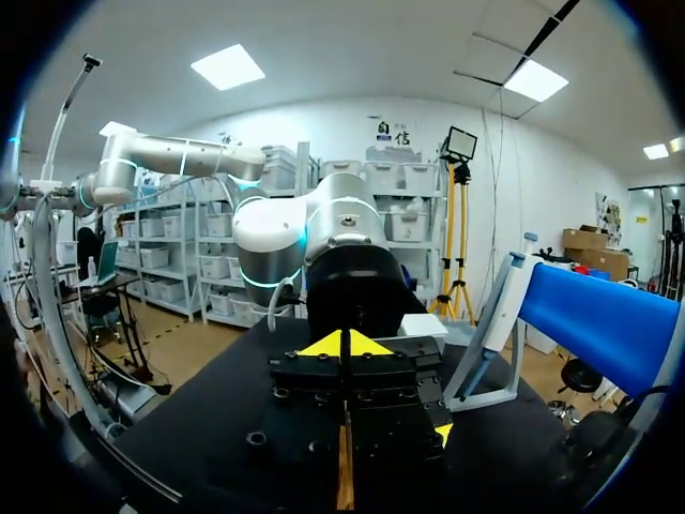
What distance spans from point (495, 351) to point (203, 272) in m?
2.46

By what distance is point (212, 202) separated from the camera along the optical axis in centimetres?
230.1

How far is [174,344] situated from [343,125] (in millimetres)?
2855

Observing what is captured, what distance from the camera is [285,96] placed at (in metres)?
2.17

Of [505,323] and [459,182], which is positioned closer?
[505,323]

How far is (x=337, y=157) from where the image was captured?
7.509 ft

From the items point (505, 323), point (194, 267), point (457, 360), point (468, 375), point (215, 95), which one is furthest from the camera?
point (194, 267)

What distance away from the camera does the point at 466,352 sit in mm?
286

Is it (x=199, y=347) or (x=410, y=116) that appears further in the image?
(x=410, y=116)

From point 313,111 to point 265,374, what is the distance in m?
2.67

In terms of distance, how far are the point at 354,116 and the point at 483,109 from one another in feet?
5.40

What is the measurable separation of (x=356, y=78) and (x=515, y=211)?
91.71 inches

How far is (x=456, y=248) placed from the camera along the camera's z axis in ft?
7.25

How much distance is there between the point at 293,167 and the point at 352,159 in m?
0.64

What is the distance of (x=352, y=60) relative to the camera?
155.0 centimetres

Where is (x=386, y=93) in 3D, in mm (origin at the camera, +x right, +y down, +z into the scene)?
(456, -1803, 2119)

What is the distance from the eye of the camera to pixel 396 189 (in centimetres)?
174.2

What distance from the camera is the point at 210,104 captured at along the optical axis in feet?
6.61

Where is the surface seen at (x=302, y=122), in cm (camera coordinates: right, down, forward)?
(-52.3, -148.8, 229.7)

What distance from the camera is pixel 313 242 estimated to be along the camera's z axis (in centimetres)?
23.7

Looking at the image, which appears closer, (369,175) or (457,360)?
(457,360)

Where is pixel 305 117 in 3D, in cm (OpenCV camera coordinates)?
(-48.8, -155.9, 228.8)

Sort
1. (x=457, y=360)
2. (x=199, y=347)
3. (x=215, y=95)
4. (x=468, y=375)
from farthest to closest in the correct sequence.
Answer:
1. (x=215, y=95)
2. (x=199, y=347)
3. (x=457, y=360)
4. (x=468, y=375)
